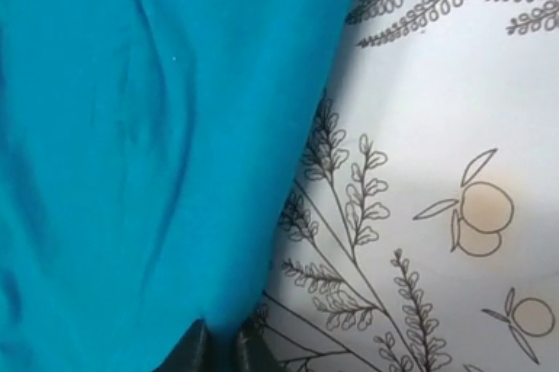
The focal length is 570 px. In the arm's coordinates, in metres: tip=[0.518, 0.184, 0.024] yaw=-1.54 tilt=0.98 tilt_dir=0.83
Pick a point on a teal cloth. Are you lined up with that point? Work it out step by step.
Teal cloth: at (121, 69)
Spot straight below the gripper: (221, 331)
Offset right in the image ≈ -0.046 m
Offset up in the image ≈ 0.067 m
Image right, in the arm's axes = (cos(yaw), sin(yaw)) = (cos(-1.54), sin(-1.54)) = (0.031, -1.000)
Image up, in the arm's axes = (-sin(yaw), cos(yaw)) = (1.000, 0.031)
Move = offset right × image right + offset up × image up = -0.046 × (0.031, -1.000) + 0.067 × (1.000, 0.031) = (0.066, 0.048) m
New position = tip + move = (0.518, 0.184) + (0.066, 0.048) = (0.584, 0.232) m
Length of the move = √(0.066² + 0.048²) = 0.082 m
Lined up (within 0.02 m)? 0.082 ≥ 0.02, so no
